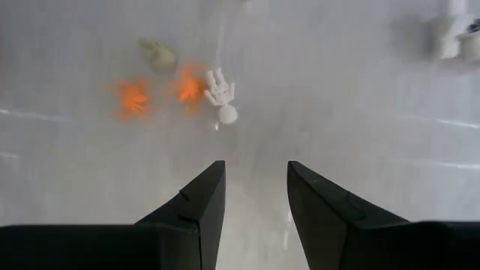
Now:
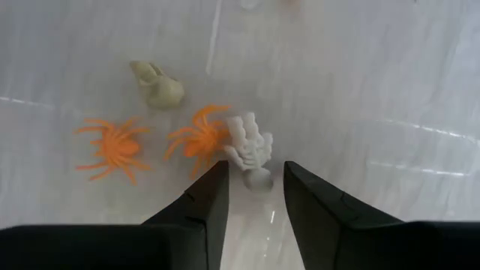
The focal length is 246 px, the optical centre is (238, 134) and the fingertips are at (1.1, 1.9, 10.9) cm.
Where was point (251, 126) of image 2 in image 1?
[219, 76]
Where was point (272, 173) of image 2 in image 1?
[240, 112]
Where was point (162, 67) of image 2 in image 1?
[160, 42]
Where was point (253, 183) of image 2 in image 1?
[224, 114]
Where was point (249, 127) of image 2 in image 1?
[218, 77]
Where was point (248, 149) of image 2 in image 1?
[217, 91]
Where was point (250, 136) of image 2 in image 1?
[219, 83]
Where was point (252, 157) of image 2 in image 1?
[220, 97]
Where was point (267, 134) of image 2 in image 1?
[232, 83]
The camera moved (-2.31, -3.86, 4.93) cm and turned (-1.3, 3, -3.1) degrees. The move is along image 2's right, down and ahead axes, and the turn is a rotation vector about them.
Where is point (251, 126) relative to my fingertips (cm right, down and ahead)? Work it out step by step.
Same point in image 1: (219, 76)
Lens distortion: small
Without the rotation = (219, 76) rotated by (1.3, -3, 3.1) degrees = (209, 68)
Disparity in y = 68 − 126 = -58 px
Pixels from centre = 68 − 134 = -66 px
Depth = (focal length × move down − pixels from centre × move ahead) / disparity = (246 × (-3.86) − (-66) × 4.93) / (-58) = (-949.56 − (-325.38)) / (-58) = -624.18 / (-58) = 10.8 cm
Right of the camera = (x − centre x) × depth / focal length = (251 − 238) × 10.8 / 246 = 0.6 cm
Down from the camera = (y − centre y) × depth / focal length = (126 − 134) × 10.8 / 246 = -0.4 cm
From the fingertips = (right, down, depth) − fingertips = (0.6, -0.4, 10.8) − (1.1, 1.9, 10.9) = (-0.5, -2.3, -0.1) cm
Would closing now pinch that exact spot? no
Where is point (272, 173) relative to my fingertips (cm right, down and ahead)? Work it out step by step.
Same point in image 1: (240, 112)
Lens distortion: small
Without the rotation = (240, 112) rotated by (1.3, -3, 3.1) degrees = (228, 106)
Disparity in y = 106 − 173 = -67 px
Pixels from centre = 106 − 134 = -28 px
Depth = (focal length × move down − pixels from centre × move ahead) / disparity = (246 × (-3.86) − (-28) × 4.93) / (-67) = (-949.56 − (-138.04)) / (-67) = -811.52 / (-67) = 12.1 cm
Right of the camera = (x − centre x) × depth / focal length = (272 − 238) × 12.1 / 246 = 1.7 cm
Down from the camera = (y − centre y) × depth / focal length = (173 − 134) × 12.1 / 246 = 1.9 cm
From the fingertips = (right, down, depth) − fingertips = (1.7, 1.9, 12.1) − (1.1, 1.9, 10.9) = (0.6, 0.0, 1.2) cm
Would closing now pinch that exact spot? maybe
